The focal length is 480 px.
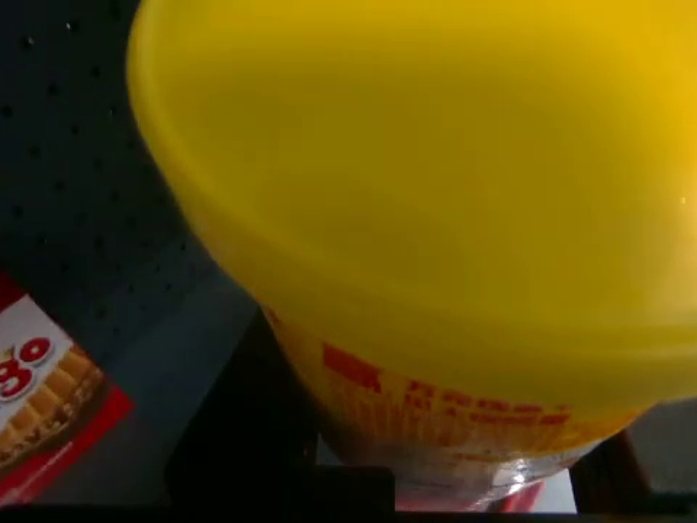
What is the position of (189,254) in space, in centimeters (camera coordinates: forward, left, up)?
(41.2, 13.1, 0.5)

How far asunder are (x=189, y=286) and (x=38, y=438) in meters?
0.155

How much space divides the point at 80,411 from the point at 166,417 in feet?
0.177

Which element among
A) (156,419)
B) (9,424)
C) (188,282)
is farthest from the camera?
(188,282)

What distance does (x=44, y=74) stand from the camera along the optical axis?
273mm

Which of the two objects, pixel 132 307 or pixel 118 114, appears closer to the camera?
pixel 118 114

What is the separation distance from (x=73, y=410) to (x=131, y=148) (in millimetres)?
171

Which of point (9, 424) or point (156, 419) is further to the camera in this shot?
point (156, 419)

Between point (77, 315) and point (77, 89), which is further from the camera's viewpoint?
point (77, 315)

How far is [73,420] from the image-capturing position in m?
0.318

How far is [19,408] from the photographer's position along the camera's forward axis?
0.936ft

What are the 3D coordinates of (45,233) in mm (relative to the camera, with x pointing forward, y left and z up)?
(311, 184, 17)

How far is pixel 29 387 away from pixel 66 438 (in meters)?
0.053

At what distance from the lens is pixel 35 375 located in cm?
28.5

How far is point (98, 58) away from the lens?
29.0 cm

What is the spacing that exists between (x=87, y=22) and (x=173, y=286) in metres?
0.201

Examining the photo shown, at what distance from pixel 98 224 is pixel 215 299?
114mm

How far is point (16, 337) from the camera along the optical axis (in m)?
0.266

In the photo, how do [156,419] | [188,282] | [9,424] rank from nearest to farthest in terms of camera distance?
1. [9,424]
2. [156,419]
3. [188,282]

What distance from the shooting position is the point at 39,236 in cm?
30.9

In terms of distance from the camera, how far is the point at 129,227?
355 mm

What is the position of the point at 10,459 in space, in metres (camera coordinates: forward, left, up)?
(0.294, 0.195, -0.115)

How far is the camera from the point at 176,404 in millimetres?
357
